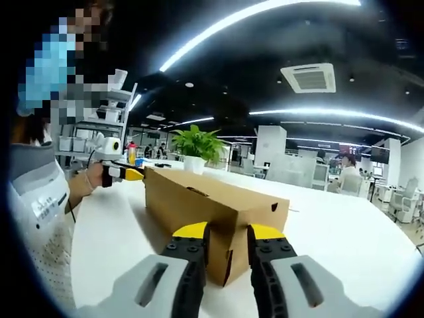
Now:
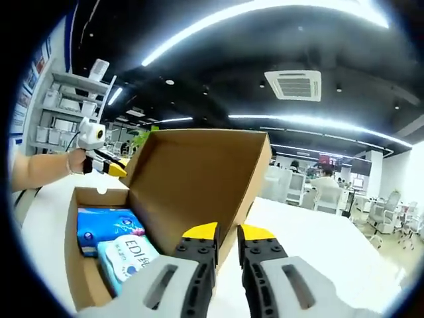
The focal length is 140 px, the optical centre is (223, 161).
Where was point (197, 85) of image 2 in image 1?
[216, 86]
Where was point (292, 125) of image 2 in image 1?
[311, 118]
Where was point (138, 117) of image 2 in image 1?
[159, 121]
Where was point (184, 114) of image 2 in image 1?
[205, 115]
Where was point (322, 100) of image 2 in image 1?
[338, 91]
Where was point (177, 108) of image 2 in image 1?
[198, 110]
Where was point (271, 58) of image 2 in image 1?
[283, 55]
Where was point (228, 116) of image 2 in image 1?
[249, 113]
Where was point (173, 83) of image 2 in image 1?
[192, 85]
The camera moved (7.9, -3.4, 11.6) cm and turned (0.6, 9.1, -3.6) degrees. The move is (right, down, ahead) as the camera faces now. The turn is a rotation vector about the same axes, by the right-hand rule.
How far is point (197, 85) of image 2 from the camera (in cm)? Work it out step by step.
Match in image 1: (216, 86)
Lens distortion: too large to triangulate
Depth by eye: about 301.4 cm
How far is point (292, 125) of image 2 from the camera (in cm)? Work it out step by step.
Match in image 1: (311, 118)
Lens distortion: too large to triangulate
Depth by eye: about 421.5 cm
